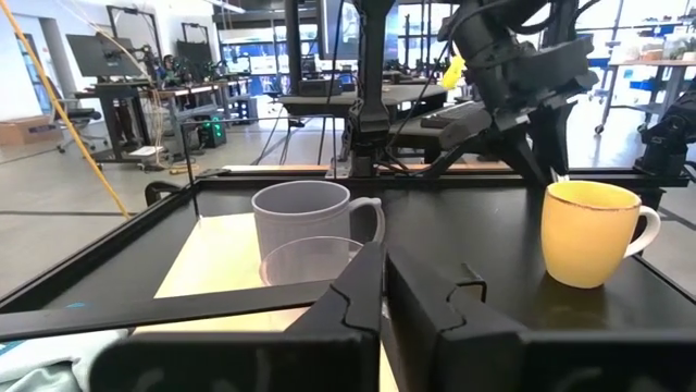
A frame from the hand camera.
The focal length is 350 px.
Q: Determine whether the spot at (424, 203) or the spot at (633, 265) is closer to the camera.
A: spot at (633, 265)
Q: which one closer to camera, the spot at (445, 182) or the spot at (111, 302)?
A: spot at (111, 302)
Q: Estimate how far from the lens the spot at (122, 163) is. Answer in inches. A rough figure will do. Digits only.
A: 169
